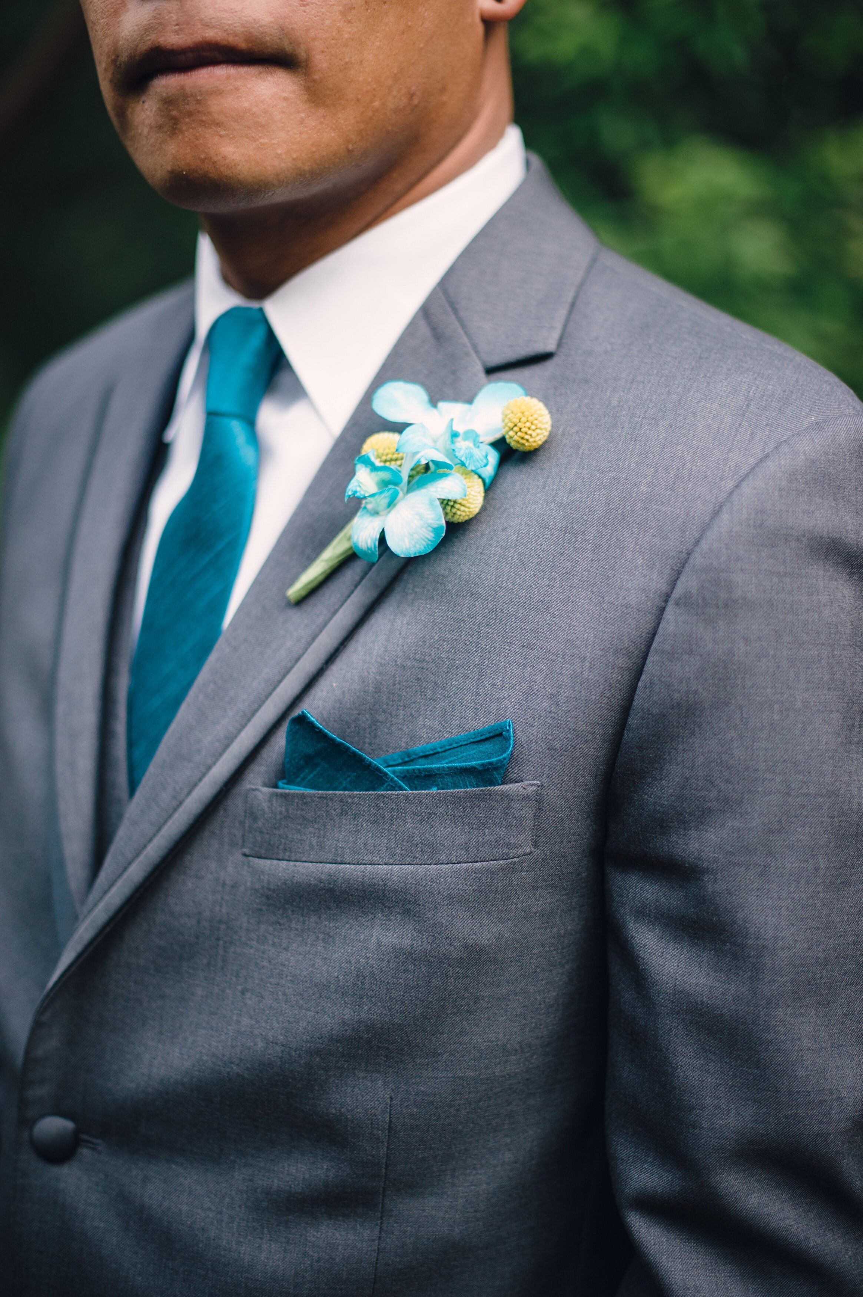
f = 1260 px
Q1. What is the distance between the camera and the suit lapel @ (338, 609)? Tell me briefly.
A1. It's roughly 473 mm from the lens.

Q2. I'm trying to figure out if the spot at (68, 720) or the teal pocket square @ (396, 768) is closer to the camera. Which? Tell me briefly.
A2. the teal pocket square @ (396, 768)

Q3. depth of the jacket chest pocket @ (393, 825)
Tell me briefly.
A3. About 449 mm.

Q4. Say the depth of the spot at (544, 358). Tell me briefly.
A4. Somewhere near 491 mm.

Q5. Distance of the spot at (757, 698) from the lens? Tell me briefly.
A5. 422 mm from the camera.

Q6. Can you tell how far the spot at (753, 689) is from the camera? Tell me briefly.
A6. I'd say 422 mm.

